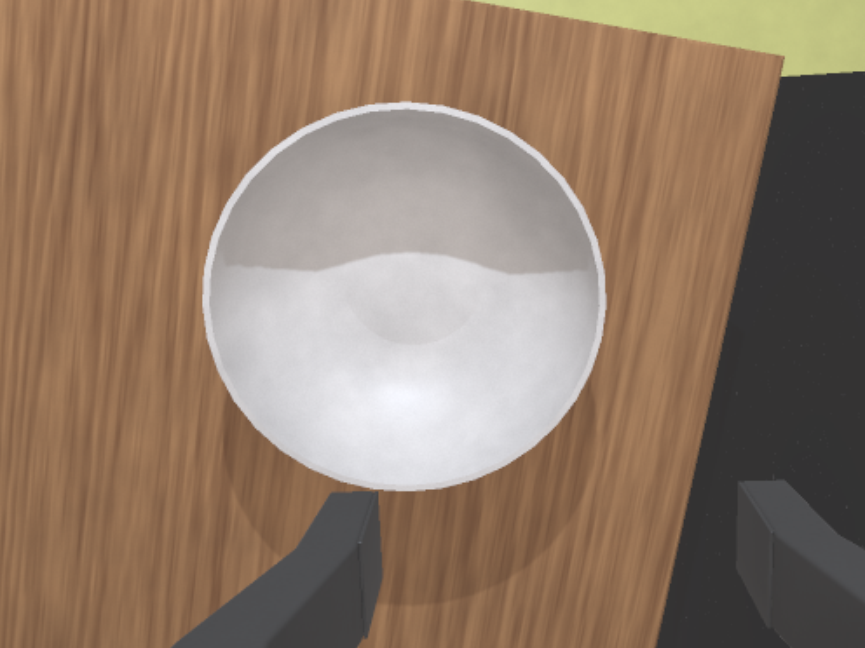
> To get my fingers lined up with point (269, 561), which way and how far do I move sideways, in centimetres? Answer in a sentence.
The lateral shift required before the jaws line up with point (269, 561) is 13.8cm left.
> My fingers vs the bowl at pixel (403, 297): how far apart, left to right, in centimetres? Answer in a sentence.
The lateral shift required before the jaws line up with the bowl at pixel (403, 297) is 6.2cm left.
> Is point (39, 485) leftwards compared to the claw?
yep
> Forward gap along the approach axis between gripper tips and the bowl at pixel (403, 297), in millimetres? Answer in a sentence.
Along where the gripper points, the separation between its tips and the bowl at pixel (403, 297) is 232mm.
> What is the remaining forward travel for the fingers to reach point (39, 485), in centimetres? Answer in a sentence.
The remaining forward travel before the fingers are even with point (39, 485) is 22.7cm.
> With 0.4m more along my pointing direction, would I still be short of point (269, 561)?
nope
